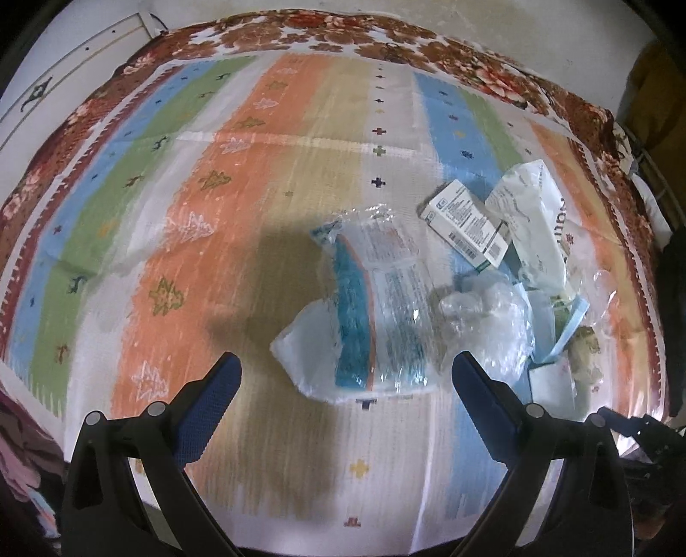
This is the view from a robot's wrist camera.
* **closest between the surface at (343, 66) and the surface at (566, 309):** the surface at (566, 309)
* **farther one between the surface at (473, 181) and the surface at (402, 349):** the surface at (473, 181)
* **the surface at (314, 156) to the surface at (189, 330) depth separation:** 10.2cm
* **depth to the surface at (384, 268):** 19.9cm
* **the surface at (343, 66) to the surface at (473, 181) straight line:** 40.5cm
